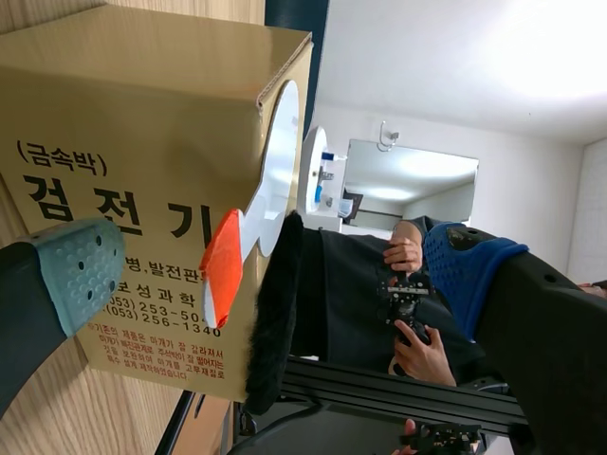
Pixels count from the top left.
Give the depth of the spot at (493, 298) relative to the camera. Answer in cm. Number only.
8.6
Measure the straight-line distance from the spot at (558, 153) to the spot at (177, 229). Answer in cm. Number only.
313.6
What's the range from the camera to the spot at (517, 368), in cm? Number only.
7.5
Can you estimate how far the spot at (54, 154) is from the spot at (493, 298), in cm? Number only.
14.8
Give me the range from the camera to the spot at (558, 153). Answer in cm. Number only.
263.1
What is the depth value of the spot at (288, 304), in cm? Number only.
17.3
Is the spot at (177, 229) or the spot at (221, 125) the nearer one?
spot at (221, 125)
What depth does the camera see the spot at (54, 154) at, in cm? Number only.
13.1
